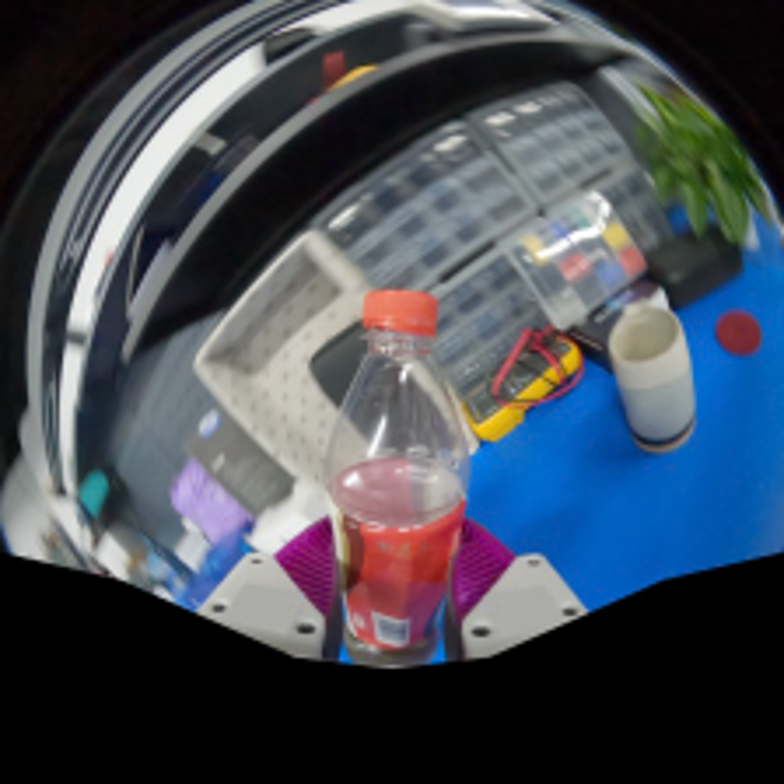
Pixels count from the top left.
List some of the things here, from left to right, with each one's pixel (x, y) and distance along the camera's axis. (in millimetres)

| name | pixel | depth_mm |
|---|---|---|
| purple cloth | [197, 498] | 501 |
| beige plastic basket | [257, 362] | 443 |
| clear plastic organizer box | [411, 222] | 370 |
| purple cloth | [481, 558] | 98 |
| clear plastic organizer box | [481, 313] | 416 |
| yellow multimeter | [530, 379] | 357 |
| clear plastic organizer box | [575, 257] | 322 |
| black box | [593, 334] | 313 |

